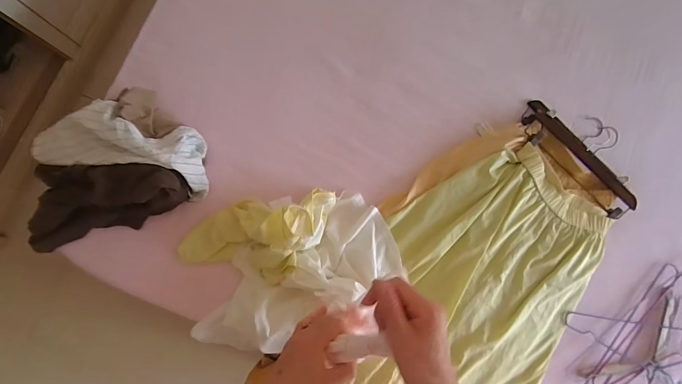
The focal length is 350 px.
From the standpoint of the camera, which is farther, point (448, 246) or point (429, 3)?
point (429, 3)

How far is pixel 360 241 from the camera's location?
0.732 meters

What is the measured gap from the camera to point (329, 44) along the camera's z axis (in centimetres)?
85.5

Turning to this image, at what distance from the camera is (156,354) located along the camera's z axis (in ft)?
4.469

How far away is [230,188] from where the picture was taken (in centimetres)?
79.8

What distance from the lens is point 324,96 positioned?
0.847 meters

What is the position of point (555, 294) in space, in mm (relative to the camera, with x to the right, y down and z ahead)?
(472, 225, 763)

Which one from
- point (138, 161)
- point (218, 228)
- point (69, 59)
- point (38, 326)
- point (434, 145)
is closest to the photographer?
point (138, 161)

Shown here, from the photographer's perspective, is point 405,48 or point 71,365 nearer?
point 405,48

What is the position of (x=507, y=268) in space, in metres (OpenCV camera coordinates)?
(0.362, 0.166, 0.757)

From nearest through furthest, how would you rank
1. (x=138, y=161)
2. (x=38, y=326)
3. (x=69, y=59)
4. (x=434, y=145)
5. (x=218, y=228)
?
1. (x=138, y=161)
2. (x=218, y=228)
3. (x=434, y=145)
4. (x=69, y=59)
5. (x=38, y=326)

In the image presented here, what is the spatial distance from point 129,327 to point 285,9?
1.303 m

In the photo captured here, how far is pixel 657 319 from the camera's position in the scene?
2.643 ft

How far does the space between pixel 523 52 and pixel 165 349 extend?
1579 millimetres

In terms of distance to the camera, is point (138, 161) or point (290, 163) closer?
point (138, 161)

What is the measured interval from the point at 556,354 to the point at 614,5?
0.833 m

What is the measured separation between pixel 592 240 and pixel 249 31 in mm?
934

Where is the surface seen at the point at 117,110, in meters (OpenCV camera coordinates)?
(-0.438, -0.159, 0.679)

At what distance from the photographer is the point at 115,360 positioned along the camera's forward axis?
132.6 cm

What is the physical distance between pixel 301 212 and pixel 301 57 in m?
0.407

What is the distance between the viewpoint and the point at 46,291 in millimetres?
1251

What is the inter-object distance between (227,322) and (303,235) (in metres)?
0.233

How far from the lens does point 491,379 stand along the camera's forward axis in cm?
75.1
